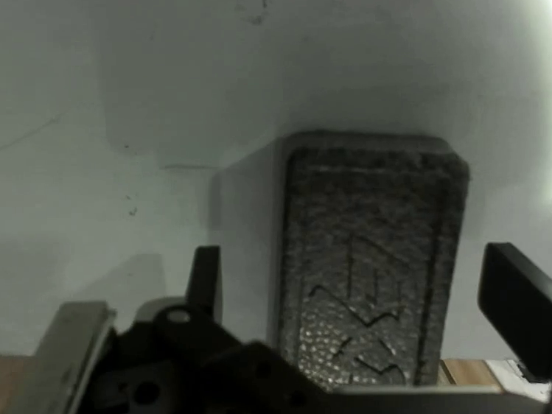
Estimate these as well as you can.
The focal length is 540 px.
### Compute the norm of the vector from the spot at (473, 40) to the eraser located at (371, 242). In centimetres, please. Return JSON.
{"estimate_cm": 6.9}

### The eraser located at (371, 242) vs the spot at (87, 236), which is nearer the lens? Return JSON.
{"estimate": "eraser located at (371, 242)"}

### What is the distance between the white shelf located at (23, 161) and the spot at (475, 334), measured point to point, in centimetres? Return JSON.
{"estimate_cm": 16.7}

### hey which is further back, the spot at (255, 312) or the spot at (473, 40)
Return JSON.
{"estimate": "spot at (255, 312)"}

